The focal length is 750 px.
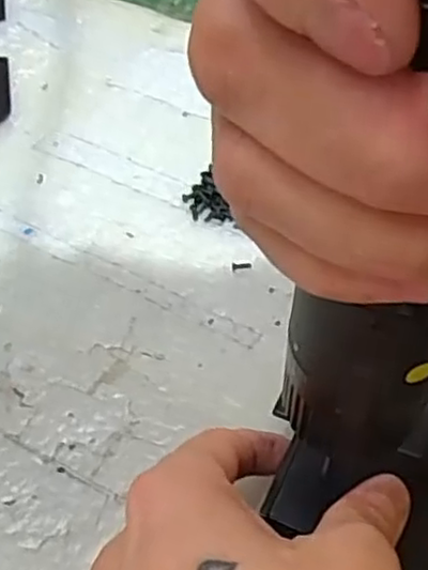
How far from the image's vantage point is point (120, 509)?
25.1 centimetres

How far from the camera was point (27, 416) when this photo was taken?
27.5 centimetres

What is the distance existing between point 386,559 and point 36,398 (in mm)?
155

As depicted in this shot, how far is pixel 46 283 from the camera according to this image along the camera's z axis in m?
0.32

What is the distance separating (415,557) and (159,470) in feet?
0.27

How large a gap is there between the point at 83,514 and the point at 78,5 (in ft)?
1.01

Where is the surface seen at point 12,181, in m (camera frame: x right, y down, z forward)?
(-0.095, -0.049, 0.354)

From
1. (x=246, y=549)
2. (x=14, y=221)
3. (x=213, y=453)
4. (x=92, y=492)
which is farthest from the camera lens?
(x=14, y=221)

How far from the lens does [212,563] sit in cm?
15.7

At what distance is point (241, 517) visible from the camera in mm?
170

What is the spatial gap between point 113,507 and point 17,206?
6.13 inches

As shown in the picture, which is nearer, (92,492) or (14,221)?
(92,492)

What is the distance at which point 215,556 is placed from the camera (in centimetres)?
15.8

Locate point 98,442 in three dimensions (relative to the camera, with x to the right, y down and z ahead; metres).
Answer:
(-0.042, 0.057, 0.269)

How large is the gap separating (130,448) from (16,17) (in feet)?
0.94

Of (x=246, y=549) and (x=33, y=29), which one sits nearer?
(x=246, y=549)

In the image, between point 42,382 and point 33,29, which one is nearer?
point 42,382

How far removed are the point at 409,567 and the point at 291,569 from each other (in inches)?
2.87

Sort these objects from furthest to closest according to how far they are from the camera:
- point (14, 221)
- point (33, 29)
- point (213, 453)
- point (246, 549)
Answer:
point (33, 29)
point (14, 221)
point (213, 453)
point (246, 549)

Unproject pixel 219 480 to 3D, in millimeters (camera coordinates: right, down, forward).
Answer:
(1, 48, 183)

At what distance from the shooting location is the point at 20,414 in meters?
0.28

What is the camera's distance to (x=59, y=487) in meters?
0.26

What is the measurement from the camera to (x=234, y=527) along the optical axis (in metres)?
0.17
